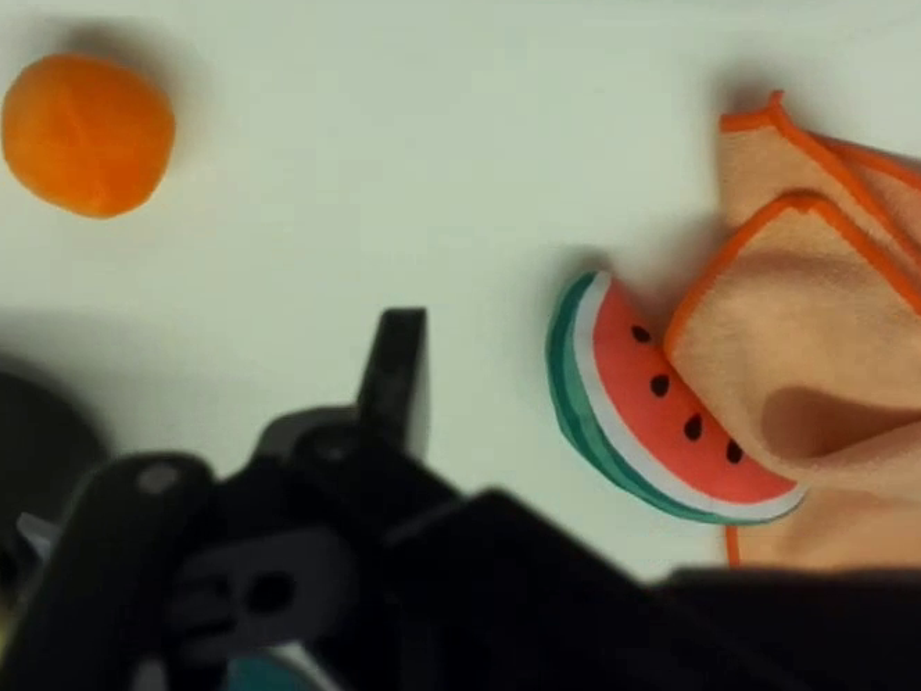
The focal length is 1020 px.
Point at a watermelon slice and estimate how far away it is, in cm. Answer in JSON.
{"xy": [653, 410], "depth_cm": 38.6}
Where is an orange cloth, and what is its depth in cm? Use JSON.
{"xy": [855, 325], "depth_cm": 37.8}
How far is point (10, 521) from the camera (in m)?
0.363
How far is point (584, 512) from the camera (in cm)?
46.5
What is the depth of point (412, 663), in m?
0.098
